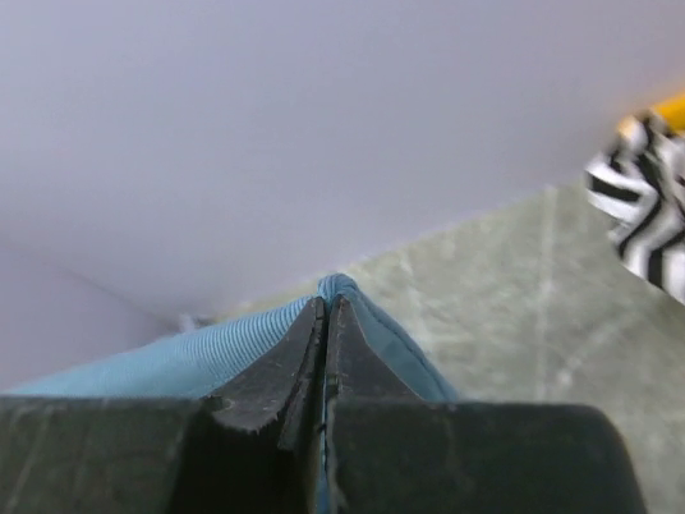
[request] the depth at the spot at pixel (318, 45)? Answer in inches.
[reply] ~21.3 in
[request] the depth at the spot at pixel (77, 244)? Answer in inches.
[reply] ~34.3 in
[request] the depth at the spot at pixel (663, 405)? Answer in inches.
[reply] ~19.3 in
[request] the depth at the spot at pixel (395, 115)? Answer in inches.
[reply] ~24.2 in
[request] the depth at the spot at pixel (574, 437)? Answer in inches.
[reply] ~1.3 in
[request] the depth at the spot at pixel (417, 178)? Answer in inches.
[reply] ~27.6 in
